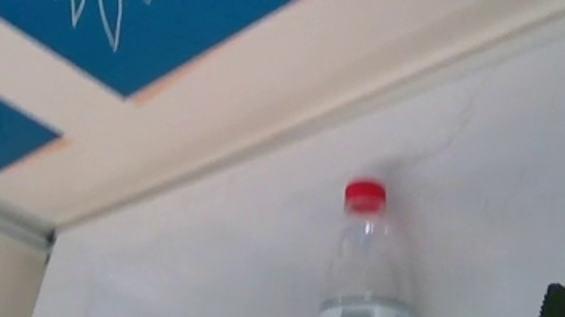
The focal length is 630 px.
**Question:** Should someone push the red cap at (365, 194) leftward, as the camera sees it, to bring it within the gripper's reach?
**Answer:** yes

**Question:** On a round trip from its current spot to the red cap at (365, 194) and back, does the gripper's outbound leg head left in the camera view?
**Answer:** no

